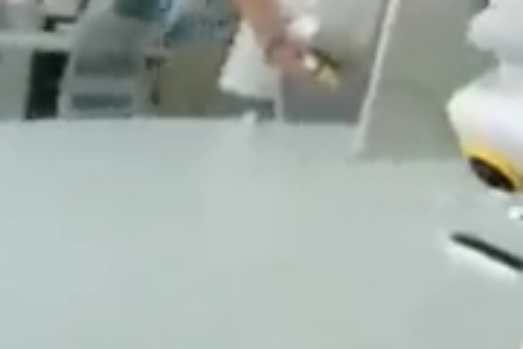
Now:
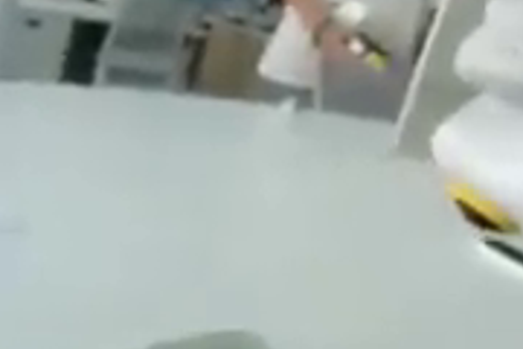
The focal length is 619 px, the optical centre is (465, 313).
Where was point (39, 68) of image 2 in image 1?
[1, 105]
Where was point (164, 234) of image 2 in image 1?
[126, 265]
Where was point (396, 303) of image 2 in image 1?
[363, 312]
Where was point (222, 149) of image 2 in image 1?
[183, 171]
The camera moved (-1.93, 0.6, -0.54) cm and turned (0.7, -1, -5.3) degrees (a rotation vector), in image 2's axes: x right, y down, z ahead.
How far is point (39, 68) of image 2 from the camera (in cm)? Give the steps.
Same point in image 1: (1, 105)
Lens distortion: too large to triangulate
Depth ≈ 214.2 cm
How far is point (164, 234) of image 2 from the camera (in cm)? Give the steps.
Same point in image 1: (126, 265)
Lens distortion: too large to triangulate
Depth ≈ 49.2 cm
